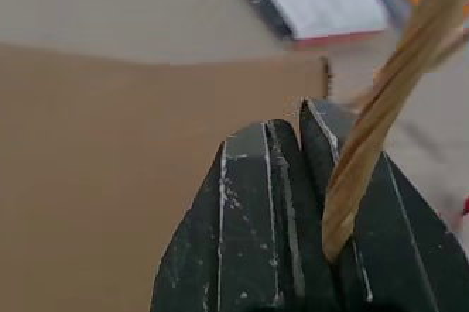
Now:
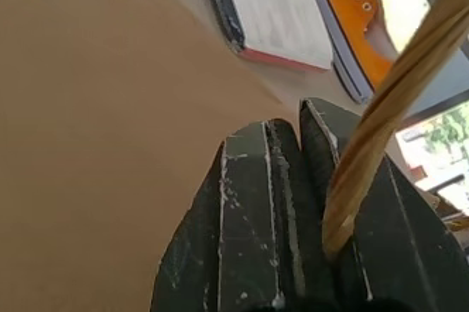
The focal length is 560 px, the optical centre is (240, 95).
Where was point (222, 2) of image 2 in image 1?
[264, 6]
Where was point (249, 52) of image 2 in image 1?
[302, 42]
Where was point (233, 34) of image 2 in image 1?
[283, 31]
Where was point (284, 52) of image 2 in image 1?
[336, 30]
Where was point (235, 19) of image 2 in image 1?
[281, 17]
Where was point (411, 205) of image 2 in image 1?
on the gripper
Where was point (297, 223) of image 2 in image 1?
on the gripper
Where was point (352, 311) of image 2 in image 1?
on the gripper
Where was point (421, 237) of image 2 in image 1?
on the gripper
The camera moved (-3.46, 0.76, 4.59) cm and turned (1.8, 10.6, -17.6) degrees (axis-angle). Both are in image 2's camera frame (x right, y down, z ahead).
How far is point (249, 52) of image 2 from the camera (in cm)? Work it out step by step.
Match in image 1: (302, 42)
Lens distortion: small
With the camera's turn undone = (302, 42) rotated by (-1.8, -10.6, 17.6) degrees = (210, 65)
Parallax in x = 210 − 249 = -39 px
Pixels from centre = 210 − 240 = -30 px
Depth = (focal length × move right − pixels from centre × move ahead) ÷ parallax = (560 × (-3.46) − (-30) × 4.59) ÷ (-39) = (-1937.6 − (-137.7)) ÷ (-39) = -1799.9 ÷ (-39) = 46.2 cm
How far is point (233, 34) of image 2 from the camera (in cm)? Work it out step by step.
Match in image 1: (283, 31)
Lens distortion: small
With the camera's turn undone = (283, 31) rotated by (-1.8, -10.6, 17.6) degrees = (195, 49)
Parallax in x = 195 − 233 = -38 px
Pixels from centre = 195 − 240 = -45 px
Depth = (focal length × move right − pixels from centre × move ahead) ÷ parallax = (560 × (-3.46) − (-45) × 4.59) ÷ (-38) = (-1937.6 − (-206.55)) ÷ (-38) = -1731.05 ÷ (-38) = 45.6 cm
